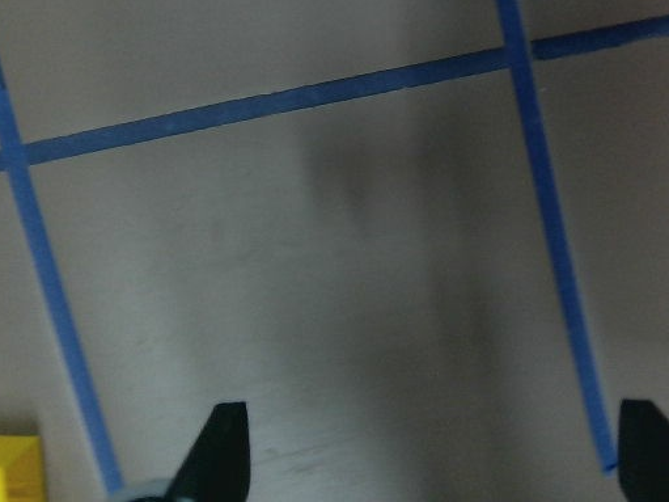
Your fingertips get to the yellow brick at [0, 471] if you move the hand 7.2 inches left, 3.0 inches down and 3.7 inches forward.
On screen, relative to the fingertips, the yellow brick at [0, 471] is lower.
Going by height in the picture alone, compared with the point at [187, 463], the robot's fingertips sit higher.
